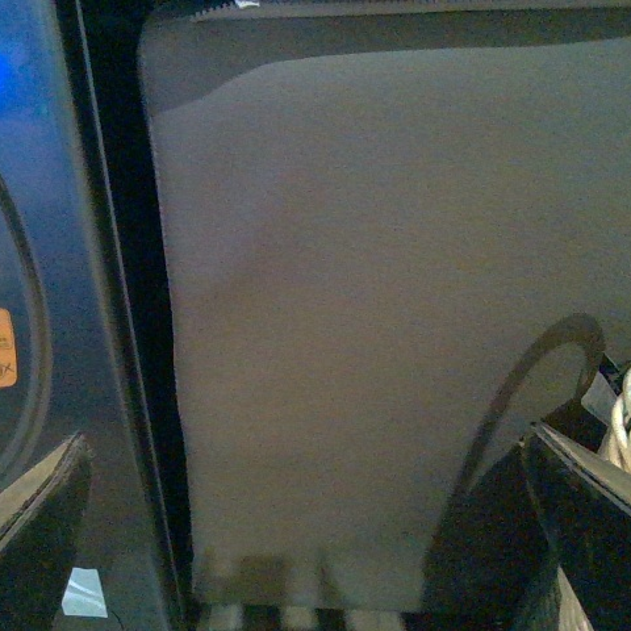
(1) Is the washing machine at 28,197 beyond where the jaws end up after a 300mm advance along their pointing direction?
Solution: no
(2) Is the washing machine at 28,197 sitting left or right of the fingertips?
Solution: left
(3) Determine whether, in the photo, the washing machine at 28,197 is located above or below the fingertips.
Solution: above
